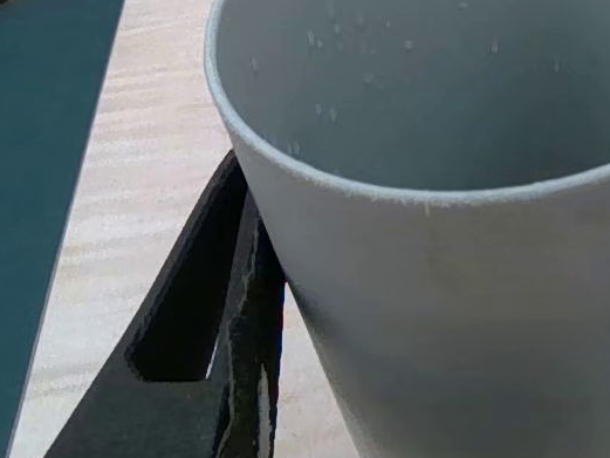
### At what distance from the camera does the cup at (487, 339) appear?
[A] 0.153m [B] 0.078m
[B] 0.078m

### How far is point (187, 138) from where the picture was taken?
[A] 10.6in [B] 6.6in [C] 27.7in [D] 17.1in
[A] 10.6in

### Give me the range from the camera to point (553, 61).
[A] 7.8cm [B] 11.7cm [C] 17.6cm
[B] 11.7cm

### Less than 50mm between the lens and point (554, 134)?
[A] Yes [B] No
[B] No

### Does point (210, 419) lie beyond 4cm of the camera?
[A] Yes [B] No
[A] Yes

